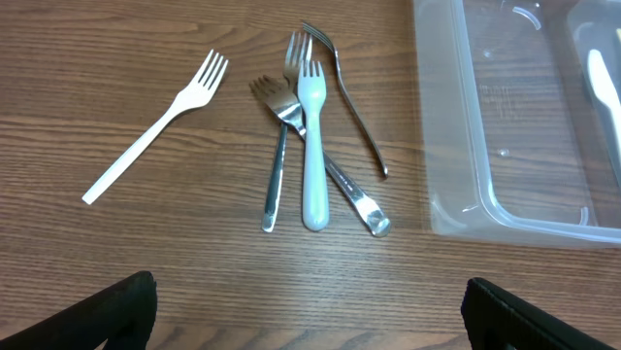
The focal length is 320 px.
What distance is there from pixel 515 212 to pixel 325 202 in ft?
0.583

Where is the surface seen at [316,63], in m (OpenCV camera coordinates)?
(0.005, -0.108, 0.303)

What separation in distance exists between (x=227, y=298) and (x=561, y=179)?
12.81 inches

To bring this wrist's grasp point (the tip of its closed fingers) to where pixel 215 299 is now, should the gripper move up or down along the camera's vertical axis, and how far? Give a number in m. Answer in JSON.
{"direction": "down", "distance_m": 0.060}

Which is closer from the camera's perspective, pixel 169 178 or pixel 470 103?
pixel 470 103

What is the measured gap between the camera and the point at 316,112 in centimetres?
28.4

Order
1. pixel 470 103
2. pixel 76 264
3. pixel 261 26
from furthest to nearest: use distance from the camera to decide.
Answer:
pixel 261 26 → pixel 76 264 → pixel 470 103

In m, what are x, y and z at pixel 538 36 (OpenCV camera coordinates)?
(0.266, -0.163, 0.365)

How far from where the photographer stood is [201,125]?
28.7cm

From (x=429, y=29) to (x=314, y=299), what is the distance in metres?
0.273

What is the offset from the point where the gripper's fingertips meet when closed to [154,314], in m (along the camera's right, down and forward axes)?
(-0.047, 0.009, 0.001)

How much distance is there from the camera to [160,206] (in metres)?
0.258

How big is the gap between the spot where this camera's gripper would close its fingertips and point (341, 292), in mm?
165

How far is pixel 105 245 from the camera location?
24.3 cm

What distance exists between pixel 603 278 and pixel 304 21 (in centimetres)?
37.4

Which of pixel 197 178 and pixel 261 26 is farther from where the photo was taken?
pixel 261 26

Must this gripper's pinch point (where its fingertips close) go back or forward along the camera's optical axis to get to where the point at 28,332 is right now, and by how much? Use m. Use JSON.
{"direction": "back", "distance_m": 0.035}

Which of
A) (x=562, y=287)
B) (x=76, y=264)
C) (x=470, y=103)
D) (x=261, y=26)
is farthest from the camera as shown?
(x=261, y=26)

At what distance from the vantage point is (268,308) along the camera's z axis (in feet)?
0.784

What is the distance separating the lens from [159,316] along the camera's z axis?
0.230m

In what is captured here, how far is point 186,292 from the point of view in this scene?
0.237 m

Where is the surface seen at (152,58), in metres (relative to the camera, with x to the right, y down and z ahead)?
(-0.156, -0.115, 0.307)

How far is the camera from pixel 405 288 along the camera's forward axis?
0.254 meters

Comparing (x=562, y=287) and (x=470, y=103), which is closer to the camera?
(x=470, y=103)

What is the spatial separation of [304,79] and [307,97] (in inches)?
0.71

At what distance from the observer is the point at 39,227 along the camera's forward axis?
0.797 feet

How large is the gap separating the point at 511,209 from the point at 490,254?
0.163ft
